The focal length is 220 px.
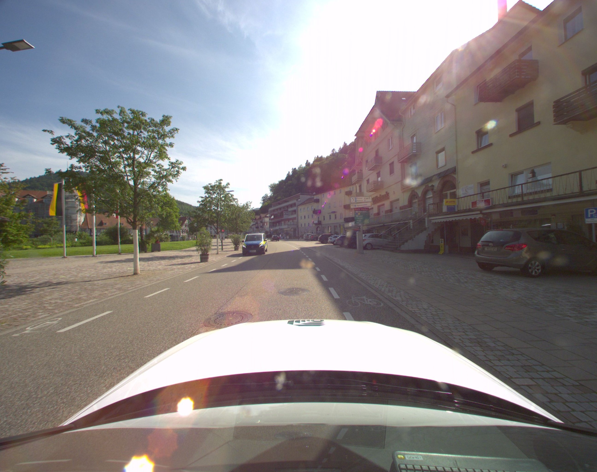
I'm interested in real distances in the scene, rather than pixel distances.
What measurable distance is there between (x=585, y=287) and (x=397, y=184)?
23.2 m

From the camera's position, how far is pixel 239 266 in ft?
39.3

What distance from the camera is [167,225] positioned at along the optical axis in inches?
1709

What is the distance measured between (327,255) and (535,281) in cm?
1181

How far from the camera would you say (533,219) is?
13.1 metres

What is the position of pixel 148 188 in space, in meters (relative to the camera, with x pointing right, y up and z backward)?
(-7.88, 2.33, -11.42)

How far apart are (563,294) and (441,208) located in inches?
487

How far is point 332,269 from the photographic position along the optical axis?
32.2 feet

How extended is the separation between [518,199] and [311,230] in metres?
67.0

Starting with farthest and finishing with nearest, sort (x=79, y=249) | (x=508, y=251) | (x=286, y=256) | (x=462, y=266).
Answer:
1. (x=79, y=249)
2. (x=286, y=256)
3. (x=462, y=266)
4. (x=508, y=251)

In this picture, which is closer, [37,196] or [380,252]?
[380,252]

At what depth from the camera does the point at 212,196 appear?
21531 millimetres

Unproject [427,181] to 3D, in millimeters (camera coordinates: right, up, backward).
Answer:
(11995, 5064, -21394)

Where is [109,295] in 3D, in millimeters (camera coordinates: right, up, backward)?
(-5657, -1751, -6553)

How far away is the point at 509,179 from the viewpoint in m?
13.7

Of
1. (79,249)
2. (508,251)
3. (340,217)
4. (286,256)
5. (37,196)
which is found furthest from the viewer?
(37,196)

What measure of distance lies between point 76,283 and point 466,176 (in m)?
23.3

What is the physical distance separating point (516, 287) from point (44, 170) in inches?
564

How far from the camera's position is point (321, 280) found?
757 centimetres

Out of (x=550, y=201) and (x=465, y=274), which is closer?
(x=465, y=274)

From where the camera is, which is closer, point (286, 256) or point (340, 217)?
point (286, 256)

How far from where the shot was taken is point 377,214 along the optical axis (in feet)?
109

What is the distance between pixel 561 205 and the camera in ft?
35.1
